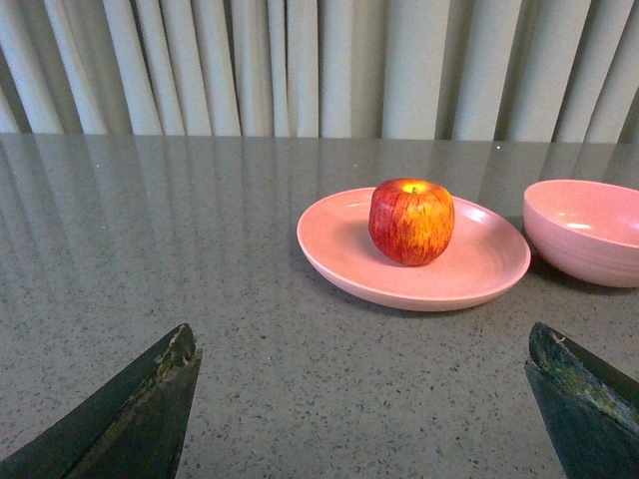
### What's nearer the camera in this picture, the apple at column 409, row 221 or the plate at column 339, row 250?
the apple

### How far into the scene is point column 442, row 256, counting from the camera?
34.7 cm

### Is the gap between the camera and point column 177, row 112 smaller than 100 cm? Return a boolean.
true

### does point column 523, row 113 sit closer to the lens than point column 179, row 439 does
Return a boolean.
false

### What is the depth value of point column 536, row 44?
64.9 cm

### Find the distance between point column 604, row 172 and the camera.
59.5 cm

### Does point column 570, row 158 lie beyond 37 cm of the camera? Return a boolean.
true

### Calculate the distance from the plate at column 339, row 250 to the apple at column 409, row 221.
7.9 cm

